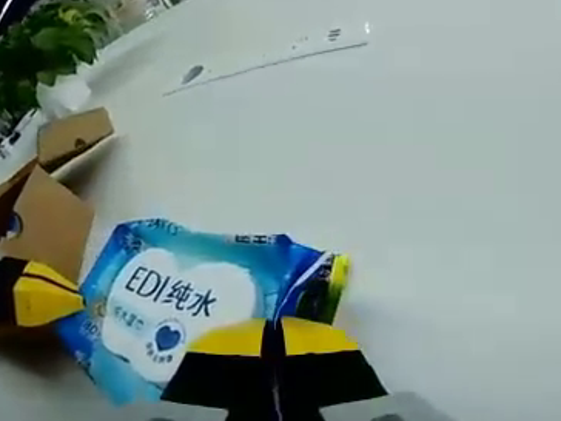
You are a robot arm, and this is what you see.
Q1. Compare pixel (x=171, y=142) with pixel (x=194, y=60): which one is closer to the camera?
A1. pixel (x=171, y=142)

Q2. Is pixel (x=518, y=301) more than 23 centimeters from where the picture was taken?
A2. no

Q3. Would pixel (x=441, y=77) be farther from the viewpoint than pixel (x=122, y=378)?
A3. yes

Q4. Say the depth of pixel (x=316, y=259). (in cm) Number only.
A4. 13.5

